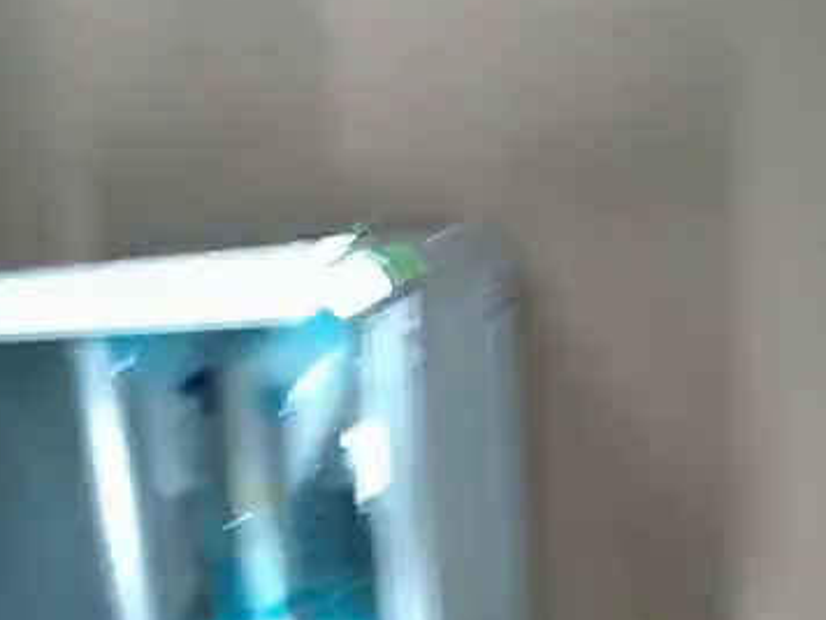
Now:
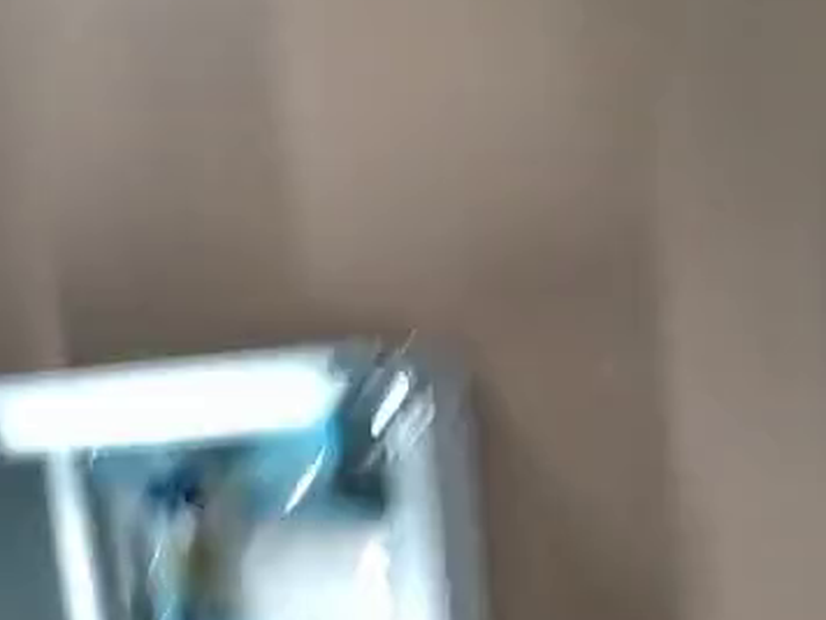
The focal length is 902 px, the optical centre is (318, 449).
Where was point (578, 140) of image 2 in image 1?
out of view
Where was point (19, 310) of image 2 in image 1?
[51, 190]
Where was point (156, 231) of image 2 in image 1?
[186, 104]
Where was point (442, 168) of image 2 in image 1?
[495, 29]
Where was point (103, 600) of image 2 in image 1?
[135, 492]
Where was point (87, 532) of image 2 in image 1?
[118, 423]
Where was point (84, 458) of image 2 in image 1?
[114, 347]
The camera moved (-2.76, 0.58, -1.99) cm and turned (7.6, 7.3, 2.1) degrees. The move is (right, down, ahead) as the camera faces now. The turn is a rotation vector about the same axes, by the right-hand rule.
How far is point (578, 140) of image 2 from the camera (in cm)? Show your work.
Same point in image 1: out of view, so can't triangulate
Depth by eye ≈ 28.4 cm
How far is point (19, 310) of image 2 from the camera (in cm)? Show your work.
Same point in image 1: (51, 190)
Lens distortion: small
Corrected for the turn = (51, 190) rotated by (-7.6, -7.3, -2.1) degrees = (-77, 319)
Parallax in x = -77 - 19 = -96 px
Pixels from centre = -77 - 318 = -395 px
Depth = (focal length * move right - pixels from centre * move ahead) / parallax = (902 * (-2.76) - (-395) * (-1.99)) / (-96) = (-2489.52 - 786.05) / (-96) = -3275.57 / (-96) = 34.1 cm
